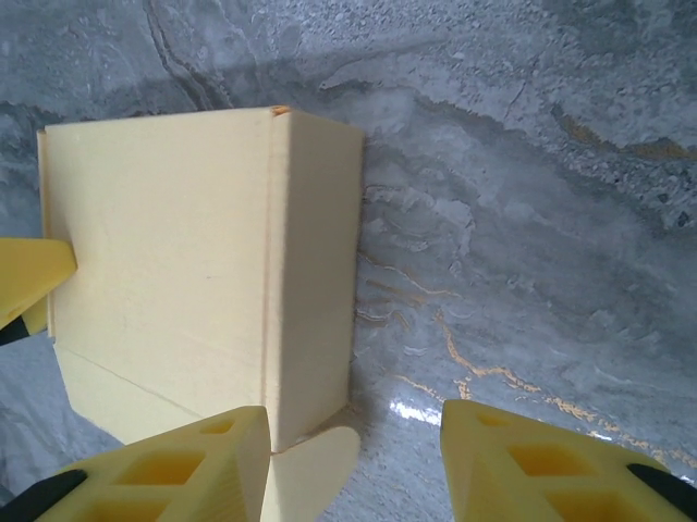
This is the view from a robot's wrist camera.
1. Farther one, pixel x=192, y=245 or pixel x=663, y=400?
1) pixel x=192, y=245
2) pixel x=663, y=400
1
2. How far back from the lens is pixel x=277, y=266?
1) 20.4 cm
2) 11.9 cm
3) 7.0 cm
2
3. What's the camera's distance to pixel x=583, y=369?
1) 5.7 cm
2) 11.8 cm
2
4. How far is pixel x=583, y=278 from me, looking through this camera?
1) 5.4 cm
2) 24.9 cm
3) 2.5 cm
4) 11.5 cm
4
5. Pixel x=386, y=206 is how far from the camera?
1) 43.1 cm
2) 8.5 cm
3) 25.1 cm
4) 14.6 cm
4
